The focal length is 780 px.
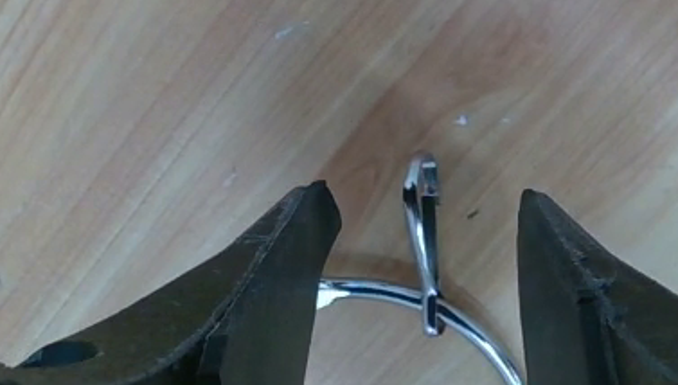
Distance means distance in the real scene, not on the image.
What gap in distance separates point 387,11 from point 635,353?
0.097 meters

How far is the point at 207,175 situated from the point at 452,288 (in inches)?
2.24

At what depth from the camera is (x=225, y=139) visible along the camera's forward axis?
0.165m

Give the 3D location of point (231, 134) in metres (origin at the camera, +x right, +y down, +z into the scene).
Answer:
(-0.022, -0.012, 0.165)

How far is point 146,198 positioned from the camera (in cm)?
17.1

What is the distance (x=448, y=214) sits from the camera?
163mm

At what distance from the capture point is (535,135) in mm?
157

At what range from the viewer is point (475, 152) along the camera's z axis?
0.523 ft

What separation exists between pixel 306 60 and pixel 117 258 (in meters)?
0.060

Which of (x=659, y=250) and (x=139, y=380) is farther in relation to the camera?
(x=659, y=250)

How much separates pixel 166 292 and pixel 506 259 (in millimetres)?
87

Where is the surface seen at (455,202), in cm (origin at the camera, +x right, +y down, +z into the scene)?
(2.5, 0.2, 16.2)

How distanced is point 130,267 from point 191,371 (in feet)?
0.350

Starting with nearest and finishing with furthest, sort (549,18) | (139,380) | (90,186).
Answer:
(139,380)
(549,18)
(90,186)

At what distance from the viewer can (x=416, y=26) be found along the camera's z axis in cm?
15.4

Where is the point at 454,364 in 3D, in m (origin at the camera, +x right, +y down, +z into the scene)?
(0.025, 0.037, 0.172)

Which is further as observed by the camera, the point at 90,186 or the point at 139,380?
the point at 90,186

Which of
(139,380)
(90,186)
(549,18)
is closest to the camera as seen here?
(139,380)

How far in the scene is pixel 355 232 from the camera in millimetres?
167

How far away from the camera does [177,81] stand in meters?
0.164

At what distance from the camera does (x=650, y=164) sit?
155 millimetres

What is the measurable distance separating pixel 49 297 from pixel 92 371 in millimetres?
117
